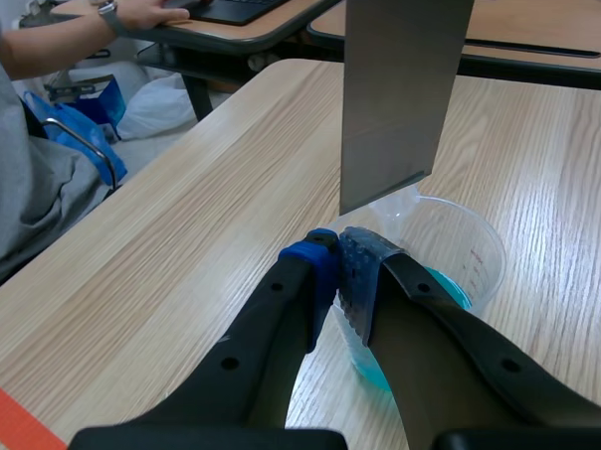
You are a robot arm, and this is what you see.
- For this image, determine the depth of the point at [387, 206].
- 23.4 centimeters
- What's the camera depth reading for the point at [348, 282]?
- 12.0 centimeters
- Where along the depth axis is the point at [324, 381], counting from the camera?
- 24.3 centimeters
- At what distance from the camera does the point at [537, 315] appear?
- 25.2 centimeters
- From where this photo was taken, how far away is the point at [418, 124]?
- 12.9 centimeters
